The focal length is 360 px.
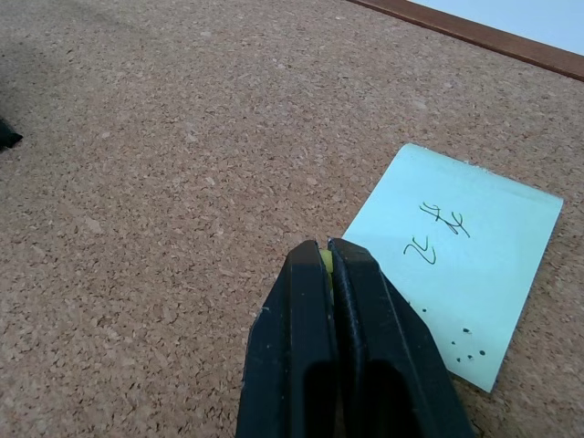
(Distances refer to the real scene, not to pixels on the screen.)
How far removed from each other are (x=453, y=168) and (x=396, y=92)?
1.88 inches

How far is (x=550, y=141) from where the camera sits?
0.446ft

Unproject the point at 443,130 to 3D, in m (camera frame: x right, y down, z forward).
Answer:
(0.061, -0.035, 0.140)

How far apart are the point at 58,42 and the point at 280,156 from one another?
150mm

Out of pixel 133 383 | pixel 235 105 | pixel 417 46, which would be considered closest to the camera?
pixel 133 383

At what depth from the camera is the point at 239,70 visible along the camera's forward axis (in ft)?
0.55

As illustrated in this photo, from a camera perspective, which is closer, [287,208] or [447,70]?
[287,208]

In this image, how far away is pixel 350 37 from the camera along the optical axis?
184 mm

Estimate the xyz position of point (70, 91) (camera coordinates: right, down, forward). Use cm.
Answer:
(-9.9, -5.9, 16.2)

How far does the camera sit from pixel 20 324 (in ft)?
0.32

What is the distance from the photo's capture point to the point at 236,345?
9.3 centimetres

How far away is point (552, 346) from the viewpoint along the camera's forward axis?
91 mm

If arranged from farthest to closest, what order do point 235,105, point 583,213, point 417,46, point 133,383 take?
point 417,46
point 235,105
point 583,213
point 133,383

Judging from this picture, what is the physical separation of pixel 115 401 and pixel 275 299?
0.05 m

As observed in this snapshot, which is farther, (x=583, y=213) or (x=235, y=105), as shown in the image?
(x=235, y=105)

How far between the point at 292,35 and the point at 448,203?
0.412 feet

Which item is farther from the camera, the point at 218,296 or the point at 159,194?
the point at 159,194

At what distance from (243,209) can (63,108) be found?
10.1cm

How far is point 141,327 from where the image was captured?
0.10 m

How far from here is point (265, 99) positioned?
0.15m

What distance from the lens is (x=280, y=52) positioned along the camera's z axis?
17.7 cm

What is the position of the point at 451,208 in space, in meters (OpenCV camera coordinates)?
(0.054, -0.004, 0.117)
